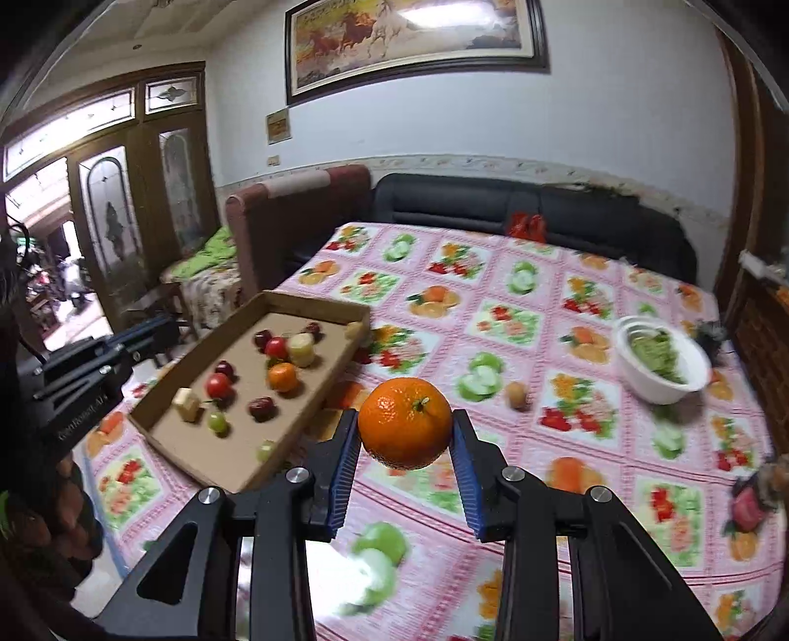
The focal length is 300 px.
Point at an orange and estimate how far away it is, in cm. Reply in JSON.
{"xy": [407, 417], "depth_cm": 10.2}
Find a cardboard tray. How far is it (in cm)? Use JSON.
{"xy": [228, 464], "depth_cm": 24.1}
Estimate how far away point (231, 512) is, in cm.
6.3
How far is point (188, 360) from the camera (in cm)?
32.9
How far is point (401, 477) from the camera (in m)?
0.243
